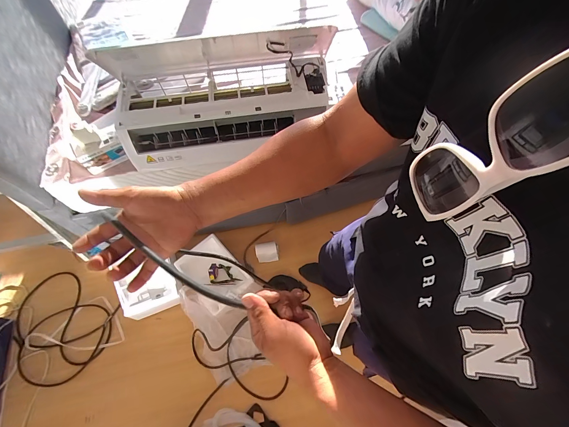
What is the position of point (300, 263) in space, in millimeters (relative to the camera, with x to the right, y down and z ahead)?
(82, 255, 1424)

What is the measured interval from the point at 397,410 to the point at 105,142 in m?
1.110

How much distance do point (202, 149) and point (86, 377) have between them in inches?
44.28

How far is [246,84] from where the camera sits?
3.500ft

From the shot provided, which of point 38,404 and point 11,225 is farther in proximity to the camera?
point 11,225

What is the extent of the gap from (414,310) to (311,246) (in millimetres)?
1172

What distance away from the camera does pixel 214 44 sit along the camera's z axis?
2.760 ft

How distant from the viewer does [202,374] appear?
123.6 cm

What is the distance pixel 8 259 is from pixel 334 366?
73.13 inches

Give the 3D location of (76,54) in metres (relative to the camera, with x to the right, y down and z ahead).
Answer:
(-1.038, -0.792, 1.373)

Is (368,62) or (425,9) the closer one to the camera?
(425,9)

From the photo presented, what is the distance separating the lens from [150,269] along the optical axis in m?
0.390

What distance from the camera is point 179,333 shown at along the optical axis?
1.306 meters

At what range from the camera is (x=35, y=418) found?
114.2 cm

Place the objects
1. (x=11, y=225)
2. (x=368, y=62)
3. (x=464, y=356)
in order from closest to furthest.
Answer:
(x=464, y=356) < (x=368, y=62) < (x=11, y=225)

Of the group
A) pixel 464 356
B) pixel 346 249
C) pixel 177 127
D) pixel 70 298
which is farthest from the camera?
pixel 70 298

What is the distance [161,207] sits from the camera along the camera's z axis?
36.6 cm

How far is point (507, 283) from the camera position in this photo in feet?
0.645

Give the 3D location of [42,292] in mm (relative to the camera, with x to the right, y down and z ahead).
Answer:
(-1225, 400, 1396)

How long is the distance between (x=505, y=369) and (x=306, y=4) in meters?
1.809

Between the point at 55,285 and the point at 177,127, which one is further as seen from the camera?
the point at 55,285

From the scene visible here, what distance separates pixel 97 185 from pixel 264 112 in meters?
0.668

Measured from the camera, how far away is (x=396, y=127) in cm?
29.9
